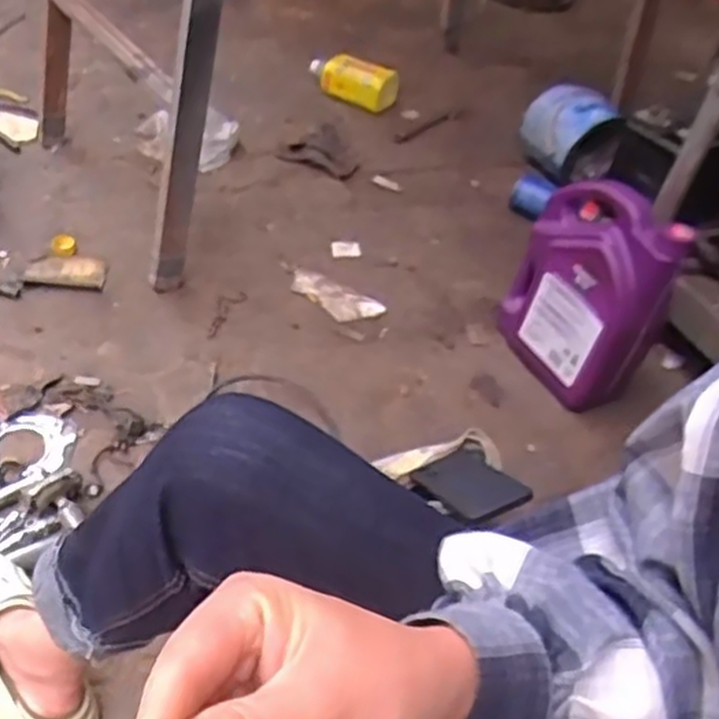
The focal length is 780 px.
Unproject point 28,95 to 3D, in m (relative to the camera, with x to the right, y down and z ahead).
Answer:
(-0.672, -0.537, 1.524)

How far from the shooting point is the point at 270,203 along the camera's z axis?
4.813ft

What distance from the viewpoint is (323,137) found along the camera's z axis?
5.148 ft

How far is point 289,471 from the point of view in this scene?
469 mm

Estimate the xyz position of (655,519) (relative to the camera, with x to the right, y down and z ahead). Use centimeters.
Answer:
(13.0, 7.3, 37.8)

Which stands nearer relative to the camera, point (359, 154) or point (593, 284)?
point (593, 284)

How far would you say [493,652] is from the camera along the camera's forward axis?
11.83 inches

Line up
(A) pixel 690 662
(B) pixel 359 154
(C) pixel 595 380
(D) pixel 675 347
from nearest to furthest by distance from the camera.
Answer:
(A) pixel 690 662, (C) pixel 595 380, (D) pixel 675 347, (B) pixel 359 154

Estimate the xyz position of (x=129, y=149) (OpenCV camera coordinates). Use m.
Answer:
(-0.447, -0.405, 1.483)

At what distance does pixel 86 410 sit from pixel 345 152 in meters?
0.786

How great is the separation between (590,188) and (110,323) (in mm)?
706

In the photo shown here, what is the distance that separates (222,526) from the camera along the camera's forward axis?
0.458m

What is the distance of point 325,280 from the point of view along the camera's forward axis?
132.2 cm

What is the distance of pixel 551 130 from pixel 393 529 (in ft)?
4.209

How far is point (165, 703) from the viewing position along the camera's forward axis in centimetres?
22.0

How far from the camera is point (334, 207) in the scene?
149.4 centimetres

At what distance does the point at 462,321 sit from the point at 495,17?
1134mm

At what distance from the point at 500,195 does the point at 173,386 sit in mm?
802

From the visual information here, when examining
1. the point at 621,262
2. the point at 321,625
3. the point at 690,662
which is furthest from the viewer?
the point at 621,262

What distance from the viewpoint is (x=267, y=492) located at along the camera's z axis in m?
0.460

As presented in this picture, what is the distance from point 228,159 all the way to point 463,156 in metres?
0.476

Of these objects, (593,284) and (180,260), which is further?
(180,260)

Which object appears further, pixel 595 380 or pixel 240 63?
pixel 240 63
